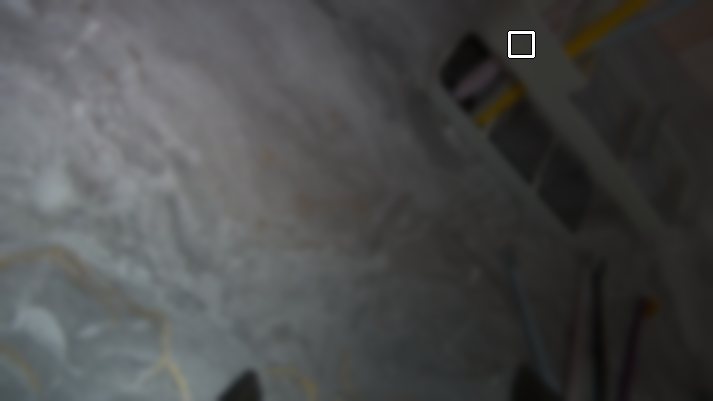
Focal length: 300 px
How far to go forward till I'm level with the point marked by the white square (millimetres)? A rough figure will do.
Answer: 151 millimeters.
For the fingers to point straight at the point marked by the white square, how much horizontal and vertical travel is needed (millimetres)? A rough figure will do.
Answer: 86 millimeters to the right and 90 millimeters up.
